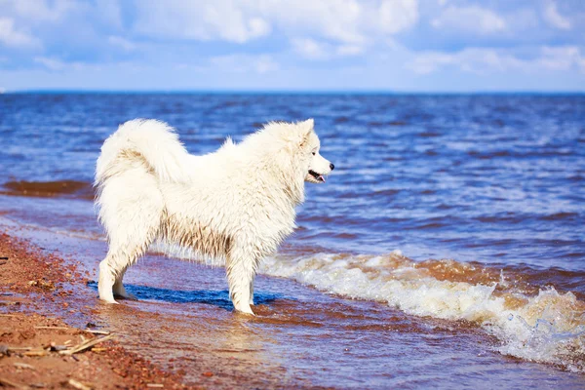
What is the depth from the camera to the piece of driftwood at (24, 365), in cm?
453.9
